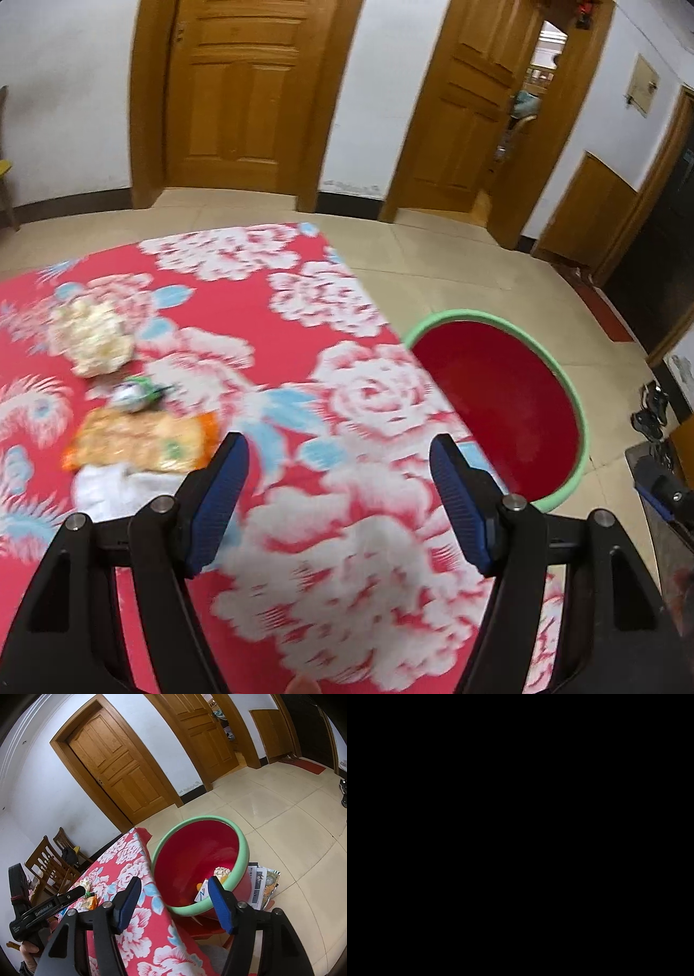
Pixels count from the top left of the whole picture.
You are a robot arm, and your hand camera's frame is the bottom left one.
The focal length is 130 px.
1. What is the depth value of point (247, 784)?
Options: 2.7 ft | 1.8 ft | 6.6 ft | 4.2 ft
4.2 ft
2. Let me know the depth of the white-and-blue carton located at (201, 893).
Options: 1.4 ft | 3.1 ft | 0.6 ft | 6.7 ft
1.4 ft
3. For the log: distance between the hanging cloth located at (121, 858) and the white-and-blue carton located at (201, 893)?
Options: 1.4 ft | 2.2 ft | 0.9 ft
0.9 ft
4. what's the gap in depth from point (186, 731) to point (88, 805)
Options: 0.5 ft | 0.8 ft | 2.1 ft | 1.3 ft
0.8 ft
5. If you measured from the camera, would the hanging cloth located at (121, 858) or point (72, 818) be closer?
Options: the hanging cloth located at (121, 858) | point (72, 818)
the hanging cloth located at (121, 858)
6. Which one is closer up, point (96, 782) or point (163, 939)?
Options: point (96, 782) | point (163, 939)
point (163, 939)
